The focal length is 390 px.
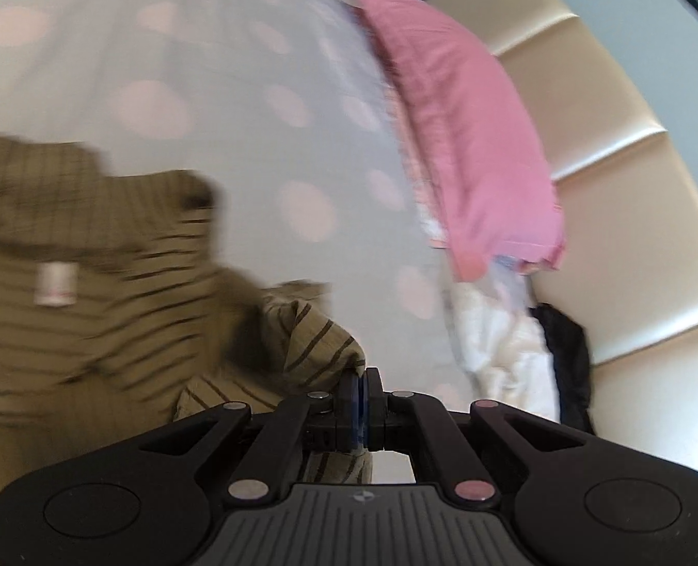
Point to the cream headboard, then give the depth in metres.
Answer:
(644, 199), 0.662 metres

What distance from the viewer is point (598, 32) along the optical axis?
75.6cm

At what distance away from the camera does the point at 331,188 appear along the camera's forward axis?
0.38m

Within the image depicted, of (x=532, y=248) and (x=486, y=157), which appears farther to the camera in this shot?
(x=532, y=248)

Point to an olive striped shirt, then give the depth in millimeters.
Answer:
[76, 271], 158 millimeters

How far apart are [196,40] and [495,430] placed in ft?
1.32

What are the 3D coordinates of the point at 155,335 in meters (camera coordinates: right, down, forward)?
(-0.100, 0.027, 0.179)

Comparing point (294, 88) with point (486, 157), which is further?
point (486, 157)

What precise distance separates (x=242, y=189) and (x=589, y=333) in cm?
79.2

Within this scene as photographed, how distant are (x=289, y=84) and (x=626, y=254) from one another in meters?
0.77

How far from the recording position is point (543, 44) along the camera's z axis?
0.79 m

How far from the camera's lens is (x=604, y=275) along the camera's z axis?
28.56 inches

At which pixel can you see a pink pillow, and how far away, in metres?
(463, 122), 0.583 metres

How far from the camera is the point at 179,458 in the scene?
0.204ft

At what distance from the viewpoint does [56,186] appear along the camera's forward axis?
0.447 feet

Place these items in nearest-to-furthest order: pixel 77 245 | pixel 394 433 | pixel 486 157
pixel 394 433
pixel 77 245
pixel 486 157

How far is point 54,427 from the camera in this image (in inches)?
4.89

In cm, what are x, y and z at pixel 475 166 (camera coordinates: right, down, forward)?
(20.3, -18.8, 57.1)

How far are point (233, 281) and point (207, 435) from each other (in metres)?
0.14

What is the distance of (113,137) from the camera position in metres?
0.21
